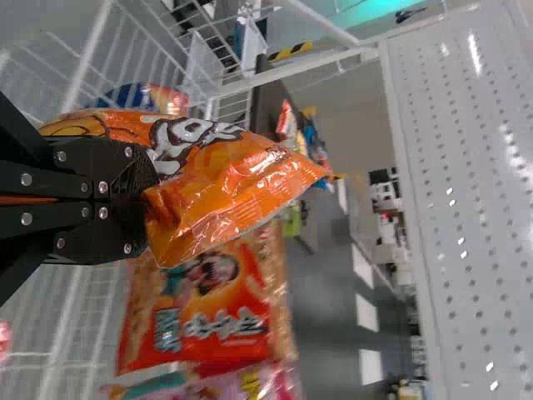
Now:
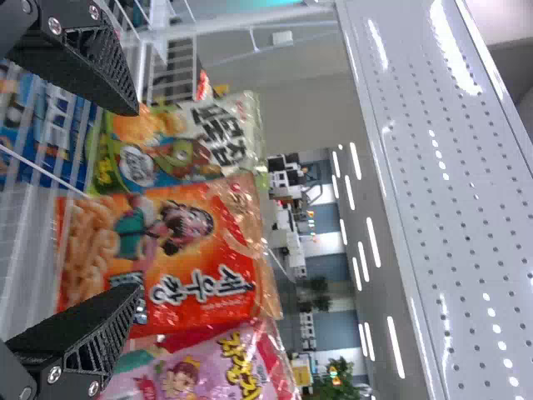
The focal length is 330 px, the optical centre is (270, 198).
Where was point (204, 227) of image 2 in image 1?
[231, 273]
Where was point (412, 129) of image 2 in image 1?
[447, 171]
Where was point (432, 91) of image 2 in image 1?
[473, 128]
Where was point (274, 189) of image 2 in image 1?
[378, 202]
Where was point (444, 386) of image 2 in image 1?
out of view
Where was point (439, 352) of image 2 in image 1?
out of view
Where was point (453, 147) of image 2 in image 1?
[494, 190]
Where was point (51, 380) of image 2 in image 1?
on the gripper
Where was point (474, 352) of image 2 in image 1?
out of view
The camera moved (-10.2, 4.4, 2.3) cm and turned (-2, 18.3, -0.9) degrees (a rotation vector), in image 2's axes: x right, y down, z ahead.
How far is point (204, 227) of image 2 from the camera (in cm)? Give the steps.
Match in image 1: (231, 273)
Lens distortion: small
Corrected for the turn = (231, 273) rotated by (2, -18.3, 0.9) degrees = (115, 266)
Shift in x = 115 - 204 = -89 px
Pixels from centre = 115 - 270 = -155 px
Depth = (focal length * move right - pixels from centre * move ahead) / shift = (330 * (-10.2) - (-155) * 2.3) / (-89) = (-3366 - (-356.5)) / (-89) = -3009.5 / (-89) = 33.8 cm
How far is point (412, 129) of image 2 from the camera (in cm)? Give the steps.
Match in image 1: (447, 171)
Lens distortion: small
Corrected for the turn = (447, 171) rotated by (2, -18.3, 0.9) degrees = (328, 164)
Shift in x = 328 - 412 = -84 px
Pixels from centre = 328 - 270 = 58 px
Depth = (focal length * move right - pixels from centre * move ahead) / shift = (330 * (-10.2) - 58 * 2.3) / (-84) = (-3366 - 133.4) / (-84) = -3499.4 / (-84) = 41.7 cm
